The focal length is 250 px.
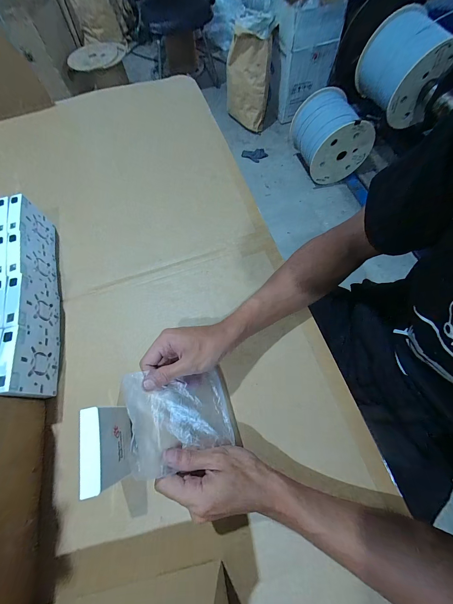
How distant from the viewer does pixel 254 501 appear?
262 mm

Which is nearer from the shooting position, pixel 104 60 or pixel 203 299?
pixel 203 299

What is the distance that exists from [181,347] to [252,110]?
1.826 meters

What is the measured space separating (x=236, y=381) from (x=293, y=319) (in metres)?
0.133

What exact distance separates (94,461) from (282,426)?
233 mm

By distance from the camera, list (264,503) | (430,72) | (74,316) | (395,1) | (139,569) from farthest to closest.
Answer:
(395,1), (430,72), (74,316), (139,569), (264,503)

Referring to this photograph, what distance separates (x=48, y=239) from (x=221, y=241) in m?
0.335

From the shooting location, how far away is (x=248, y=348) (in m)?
0.388

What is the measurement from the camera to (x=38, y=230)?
45.7cm

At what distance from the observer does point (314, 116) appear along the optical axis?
130.7 cm

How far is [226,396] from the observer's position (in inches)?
13.54

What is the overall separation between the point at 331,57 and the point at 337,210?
3.030 ft

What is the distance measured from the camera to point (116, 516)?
12.17 inches

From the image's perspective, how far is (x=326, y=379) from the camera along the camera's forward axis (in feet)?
1.181

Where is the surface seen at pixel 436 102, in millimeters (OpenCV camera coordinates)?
(916, -870, 1074)

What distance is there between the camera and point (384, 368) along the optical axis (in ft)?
1.352

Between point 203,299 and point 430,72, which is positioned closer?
point 203,299

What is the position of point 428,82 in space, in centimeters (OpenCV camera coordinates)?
(90.3, -97.9, 110.2)

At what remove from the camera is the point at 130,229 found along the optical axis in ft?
1.598

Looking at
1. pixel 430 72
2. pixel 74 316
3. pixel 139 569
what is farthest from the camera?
pixel 430 72

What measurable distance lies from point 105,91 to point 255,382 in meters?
0.838

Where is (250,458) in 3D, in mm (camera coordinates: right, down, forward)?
(27, 179, 282)
